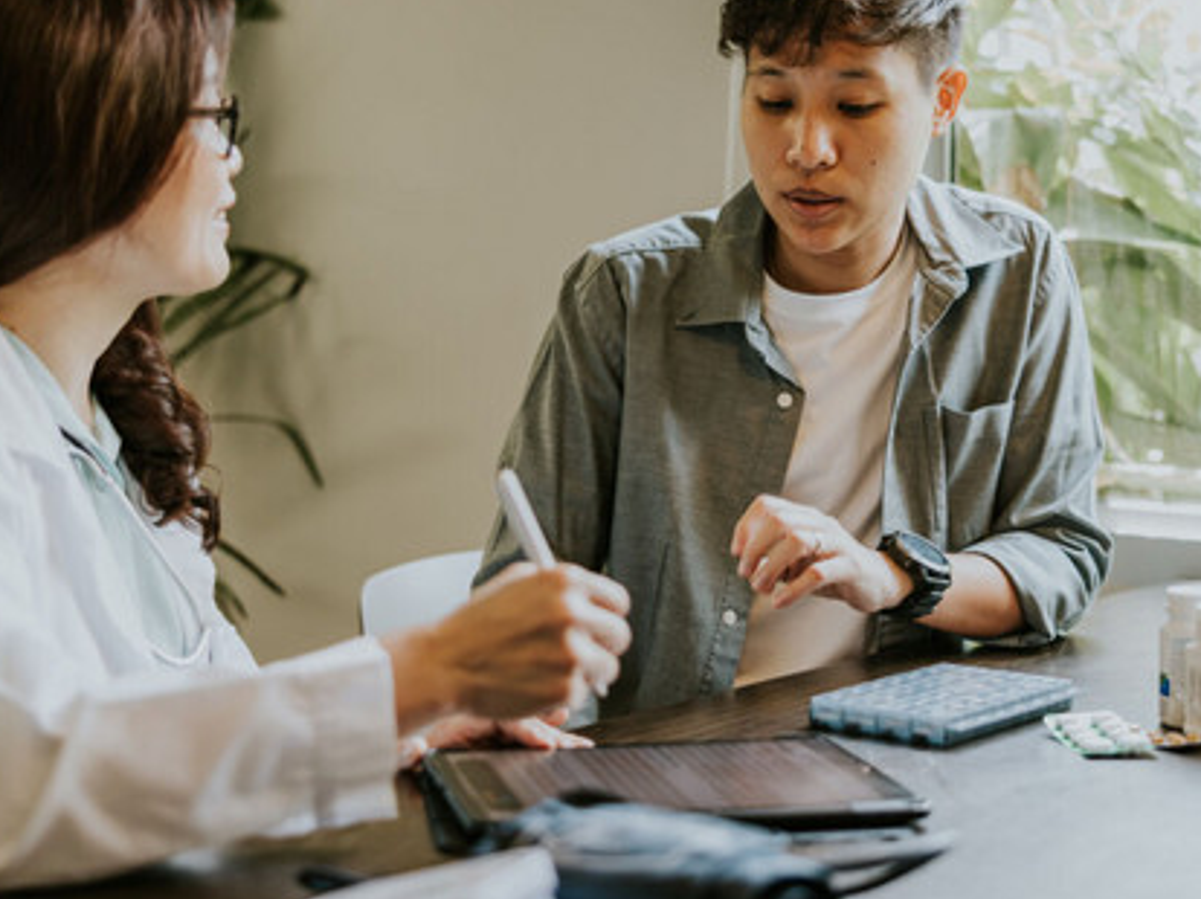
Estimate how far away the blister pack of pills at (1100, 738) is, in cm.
143.9
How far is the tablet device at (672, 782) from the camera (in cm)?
121.0
